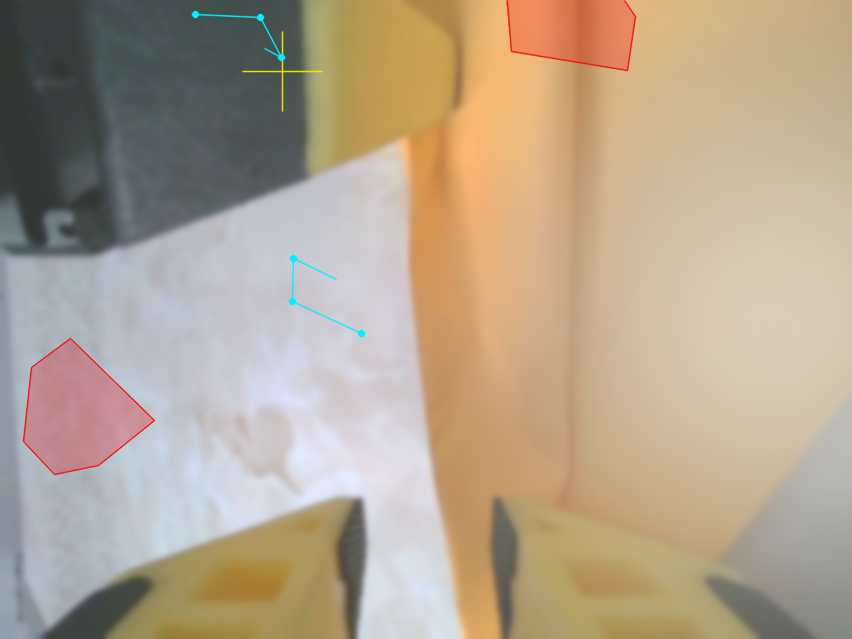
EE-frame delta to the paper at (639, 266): 4 cm right / 4 cm up / 1 cm forward
